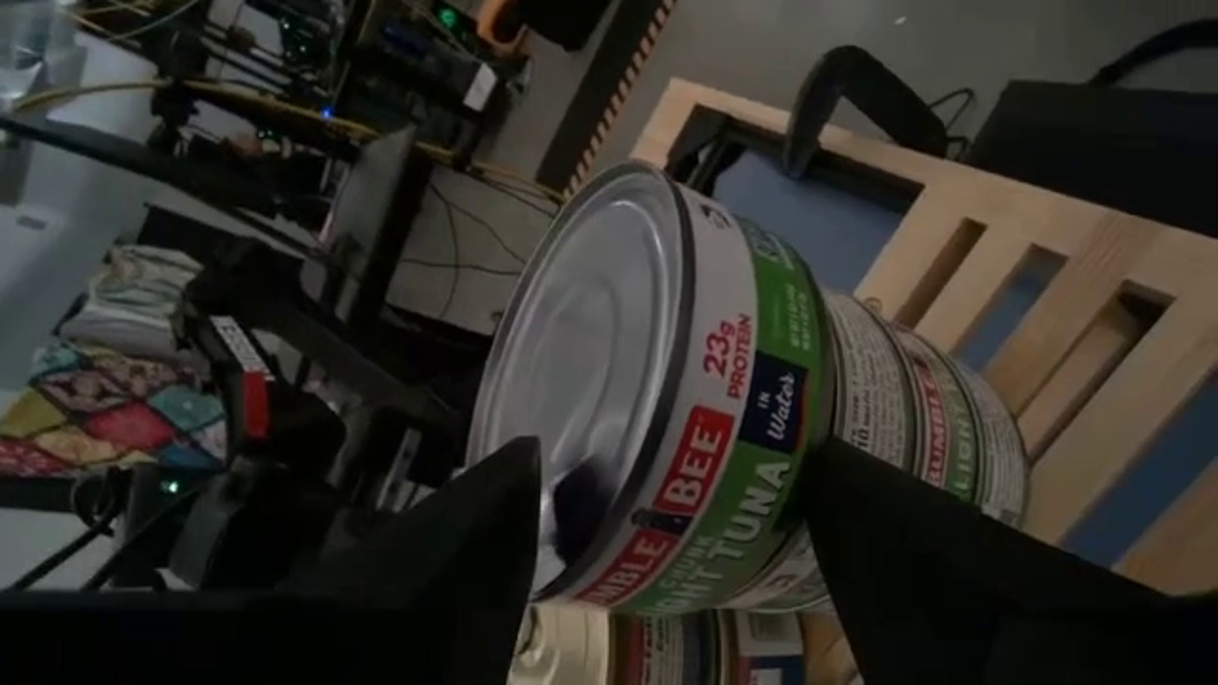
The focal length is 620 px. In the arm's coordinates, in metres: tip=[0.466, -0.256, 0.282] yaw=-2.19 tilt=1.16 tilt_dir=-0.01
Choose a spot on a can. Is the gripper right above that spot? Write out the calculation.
Can: at (661, 360)
Where the gripper would land: (675, 453)
Offset right in the image ≈ 0.015 m (measured parallel to the ground, though from here the point appears left of the landing spot)
Offset up in the image ≈ 0.007 m
Image right, in the arm's axes = (cos(yaw), sin(yaw)) = (cos(-2.19), sin(-2.19)) = (-0.580, -0.814)
Image up, in the arm's axes = (-sin(yaw), cos(yaw)) = (0.814, -0.580)
Move = offset right × image right + offset up × image up = 0.015 × (-0.580, -0.814) + 0.007 × (0.814, -0.580) = (-0.003, -0.016) m
Goal = tip + move = (0.466, -0.256) + (-0.003, -0.016) = (0.463, -0.272) m
Length of the move = √((-0.003)² + (-0.016)²) = 0.016 m
Lined up (within 0.02 m)? 0.016 < 0.02, so yes
